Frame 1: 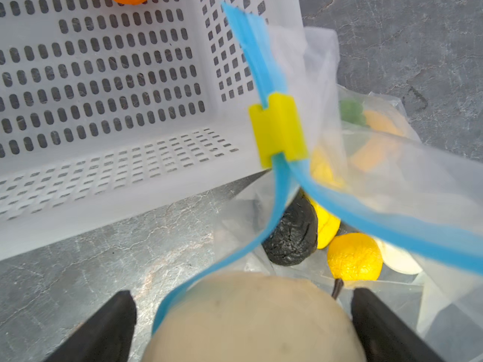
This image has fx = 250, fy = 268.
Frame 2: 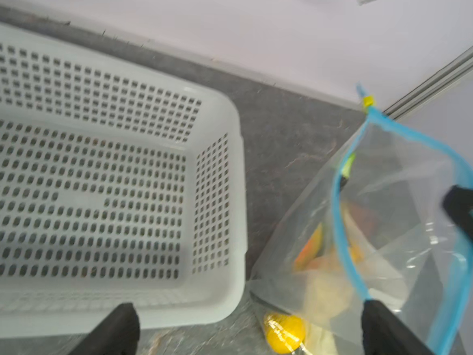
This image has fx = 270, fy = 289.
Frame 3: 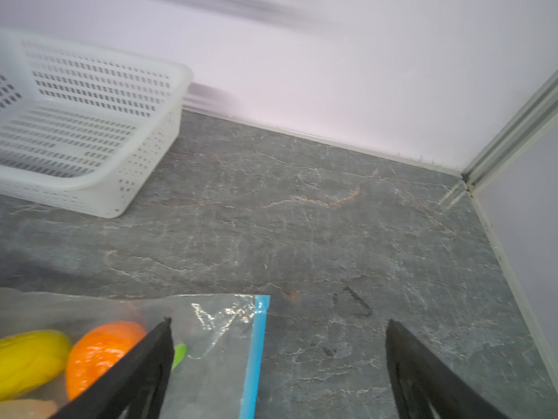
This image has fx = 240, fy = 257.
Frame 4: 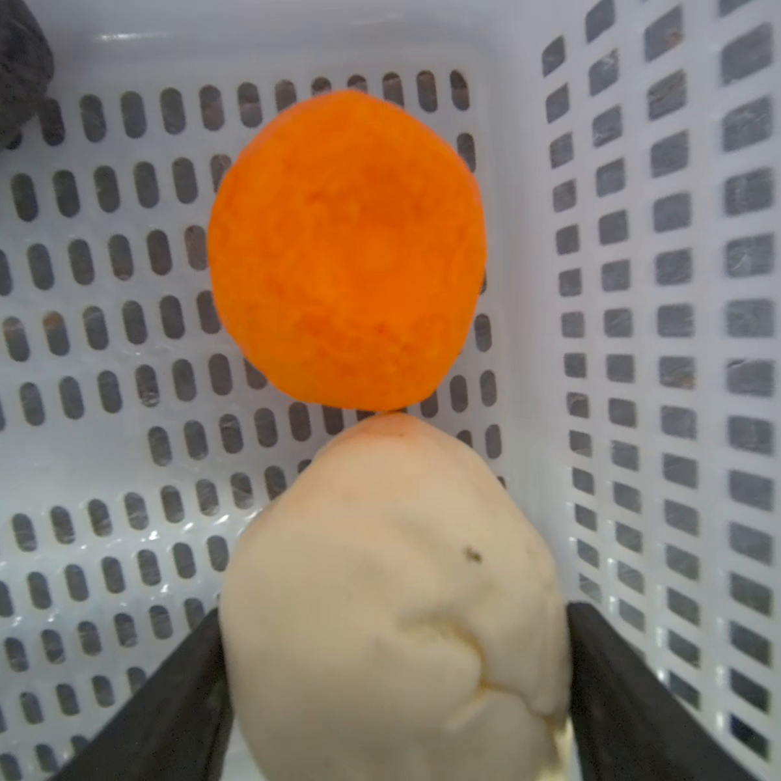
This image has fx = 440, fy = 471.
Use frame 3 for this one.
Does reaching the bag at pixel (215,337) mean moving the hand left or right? Left.
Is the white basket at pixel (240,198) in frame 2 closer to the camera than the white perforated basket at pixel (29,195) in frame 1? Nope.
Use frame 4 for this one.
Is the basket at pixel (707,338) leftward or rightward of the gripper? Right.
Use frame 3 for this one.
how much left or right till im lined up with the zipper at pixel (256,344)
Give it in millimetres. Left 18mm.
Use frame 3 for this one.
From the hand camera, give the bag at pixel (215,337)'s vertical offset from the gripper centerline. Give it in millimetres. Down 143mm.
